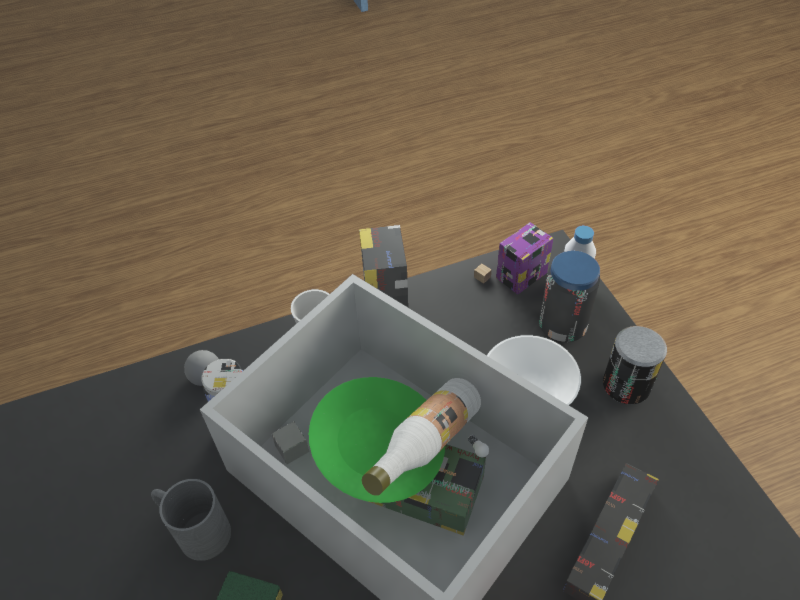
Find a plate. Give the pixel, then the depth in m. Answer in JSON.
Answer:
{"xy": [365, 436], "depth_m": 1.024}

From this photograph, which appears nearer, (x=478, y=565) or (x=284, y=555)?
(x=478, y=565)

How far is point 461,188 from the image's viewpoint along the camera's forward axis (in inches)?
99.49

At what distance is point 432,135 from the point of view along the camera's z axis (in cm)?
272.0

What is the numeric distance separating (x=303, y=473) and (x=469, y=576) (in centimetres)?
34.9

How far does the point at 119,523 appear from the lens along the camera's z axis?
104.1 centimetres

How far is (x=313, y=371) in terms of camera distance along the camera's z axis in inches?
44.42

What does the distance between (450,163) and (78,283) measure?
1.297 m

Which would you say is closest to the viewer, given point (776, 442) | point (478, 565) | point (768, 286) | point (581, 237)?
point (478, 565)

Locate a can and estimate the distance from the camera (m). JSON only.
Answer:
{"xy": [634, 364], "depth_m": 1.061}

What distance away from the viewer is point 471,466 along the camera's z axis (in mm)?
1011

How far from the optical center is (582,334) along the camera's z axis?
1.214m

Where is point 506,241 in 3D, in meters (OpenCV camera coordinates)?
(0.181, -0.099, 1.252)

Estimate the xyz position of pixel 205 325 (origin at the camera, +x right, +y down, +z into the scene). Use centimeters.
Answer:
(-57.3, 7.5, 217.2)

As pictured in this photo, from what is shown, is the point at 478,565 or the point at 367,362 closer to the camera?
the point at 478,565

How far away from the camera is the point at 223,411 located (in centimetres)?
98.4

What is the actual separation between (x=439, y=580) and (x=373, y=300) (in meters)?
0.398

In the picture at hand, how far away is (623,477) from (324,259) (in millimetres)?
1466

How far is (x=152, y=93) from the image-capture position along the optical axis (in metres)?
2.946
